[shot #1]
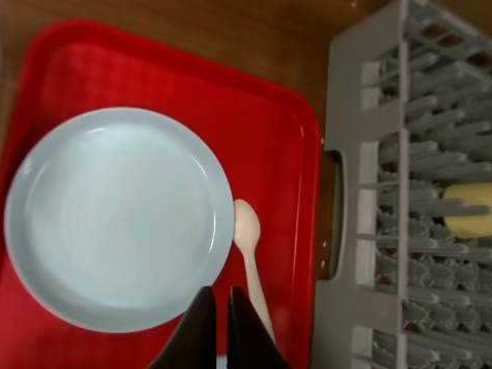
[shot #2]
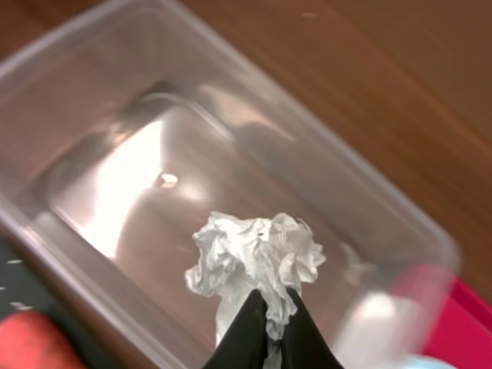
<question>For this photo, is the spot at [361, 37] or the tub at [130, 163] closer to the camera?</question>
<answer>From the camera's viewpoint, the closer of the spot at [361, 37] and the tub at [130, 163] is the tub at [130, 163].</answer>
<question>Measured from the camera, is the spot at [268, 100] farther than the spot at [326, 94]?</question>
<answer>no</answer>
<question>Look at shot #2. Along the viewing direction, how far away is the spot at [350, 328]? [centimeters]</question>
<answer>Along the camera's viewing axis, the spot at [350, 328] is 27.6 cm out.</answer>
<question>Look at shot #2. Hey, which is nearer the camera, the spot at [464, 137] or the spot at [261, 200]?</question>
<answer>Checking the spot at [464, 137] against the spot at [261, 200], the one with less depth is the spot at [261, 200].</answer>
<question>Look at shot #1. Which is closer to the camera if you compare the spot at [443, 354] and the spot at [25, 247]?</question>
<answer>Comparing the spot at [443, 354] with the spot at [25, 247], the nearer to the camera is the spot at [25, 247].</answer>
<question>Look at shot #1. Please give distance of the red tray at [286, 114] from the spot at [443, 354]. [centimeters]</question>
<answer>The distance from the red tray at [286, 114] to the spot at [443, 354] is 30.6 cm.</answer>
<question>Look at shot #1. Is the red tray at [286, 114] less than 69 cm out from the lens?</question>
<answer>yes</answer>
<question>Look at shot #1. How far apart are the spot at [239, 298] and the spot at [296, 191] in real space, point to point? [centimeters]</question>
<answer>The estimated distance from the spot at [296, 191] to the spot at [239, 298] is 30.2 cm.</answer>
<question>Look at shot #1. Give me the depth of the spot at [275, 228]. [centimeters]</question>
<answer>The spot at [275, 228] has a depth from the camera of 36.1 cm.</answer>
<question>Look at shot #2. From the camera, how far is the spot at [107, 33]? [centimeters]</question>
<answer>Relative to the camera, the spot at [107, 33] sits at a depth of 27.6 cm.</answer>
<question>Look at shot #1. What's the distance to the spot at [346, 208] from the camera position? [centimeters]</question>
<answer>In camera coordinates, the spot at [346, 208] has a depth of 36.5 cm.</answer>
